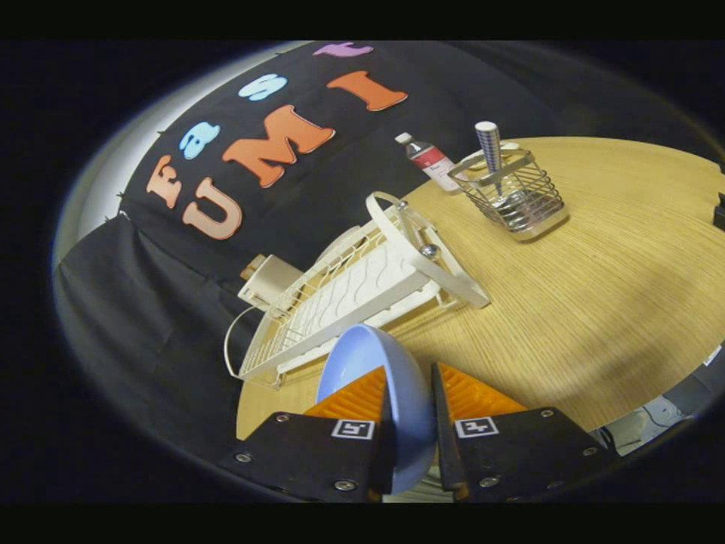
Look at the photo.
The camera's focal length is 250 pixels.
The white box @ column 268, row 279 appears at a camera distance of 684 millimetres.
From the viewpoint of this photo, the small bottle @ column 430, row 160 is 418 millimetres away.
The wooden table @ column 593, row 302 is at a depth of 114 millimetres.
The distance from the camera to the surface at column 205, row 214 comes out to 855 millimetres.
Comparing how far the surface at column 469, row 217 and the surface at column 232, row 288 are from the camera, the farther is the surface at column 232, row 288.
